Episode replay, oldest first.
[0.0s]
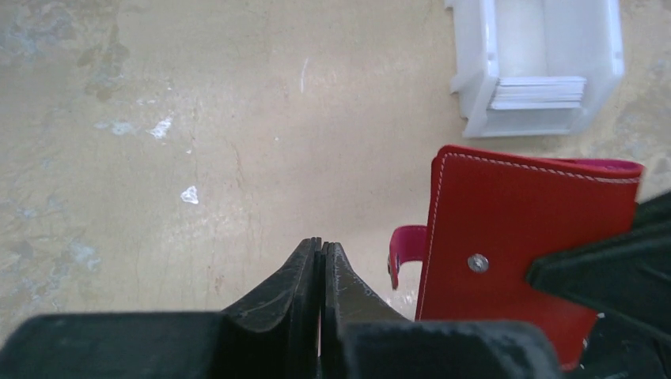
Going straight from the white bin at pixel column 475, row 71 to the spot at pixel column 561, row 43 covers 5 inches.
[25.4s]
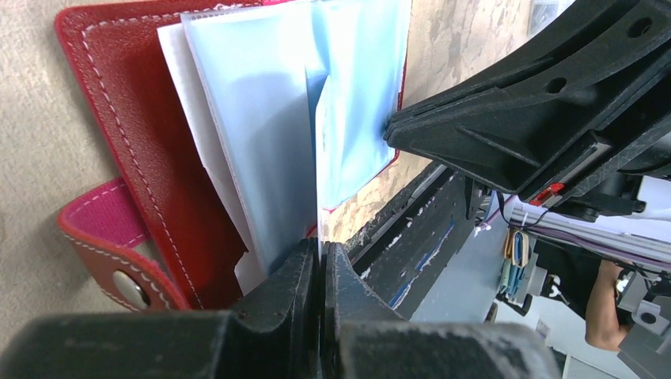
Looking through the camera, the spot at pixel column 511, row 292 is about 34 inches away.
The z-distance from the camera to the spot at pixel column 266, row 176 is 5 inches.
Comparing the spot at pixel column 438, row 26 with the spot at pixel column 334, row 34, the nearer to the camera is the spot at pixel column 334, row 34.
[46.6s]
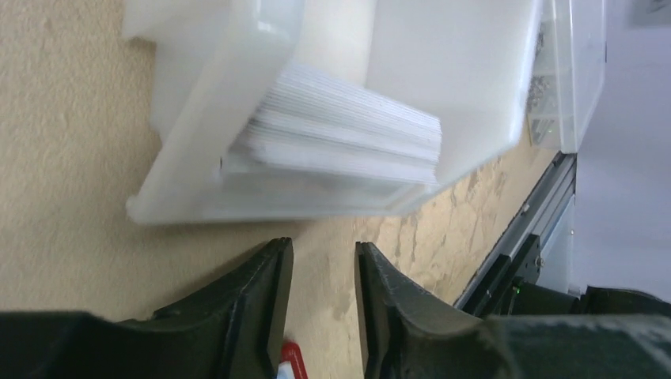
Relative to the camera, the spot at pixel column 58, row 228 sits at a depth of 4 inches.
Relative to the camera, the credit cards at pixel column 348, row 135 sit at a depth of 4 inches.
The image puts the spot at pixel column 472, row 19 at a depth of 5 inches.
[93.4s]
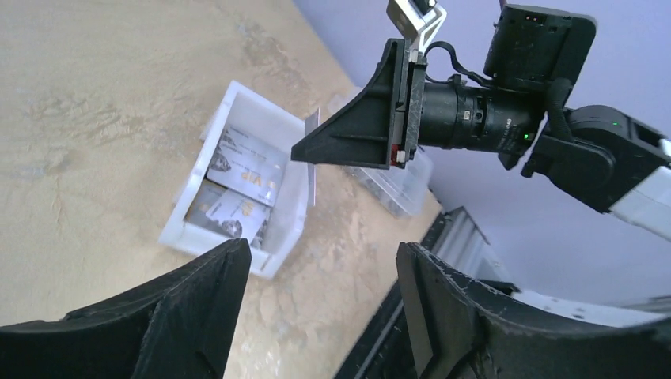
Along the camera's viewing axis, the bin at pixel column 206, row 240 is 13 inches out.
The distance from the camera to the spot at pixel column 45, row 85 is 13 inches.
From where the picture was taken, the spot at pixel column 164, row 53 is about 17 inches away.
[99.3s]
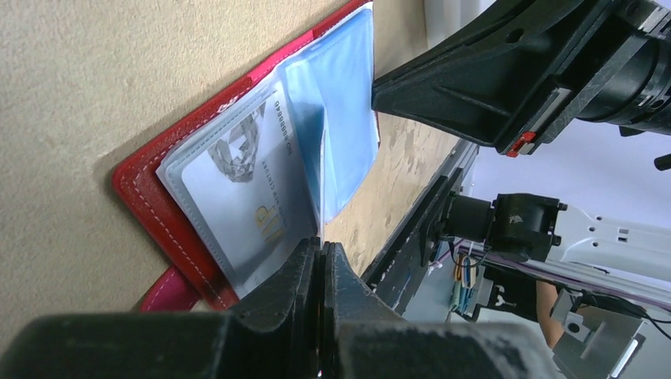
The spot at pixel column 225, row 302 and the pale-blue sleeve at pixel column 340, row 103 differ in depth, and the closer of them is the spot at pixel column 225, row 302.
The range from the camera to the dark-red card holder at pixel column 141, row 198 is 4 inches.
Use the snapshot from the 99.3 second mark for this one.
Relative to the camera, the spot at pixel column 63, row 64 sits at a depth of 3 inches.
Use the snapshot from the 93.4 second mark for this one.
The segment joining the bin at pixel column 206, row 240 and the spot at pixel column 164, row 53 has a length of 10 inches.
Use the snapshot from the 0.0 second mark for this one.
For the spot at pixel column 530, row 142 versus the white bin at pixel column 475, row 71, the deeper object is the spot at pixel column 530, row 142.
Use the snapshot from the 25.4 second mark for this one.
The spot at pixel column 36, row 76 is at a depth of 3 inches.
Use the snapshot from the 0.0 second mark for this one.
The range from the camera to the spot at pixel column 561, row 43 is 13 inches.
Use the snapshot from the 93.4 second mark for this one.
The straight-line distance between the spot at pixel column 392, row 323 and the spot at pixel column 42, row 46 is 21 inches.
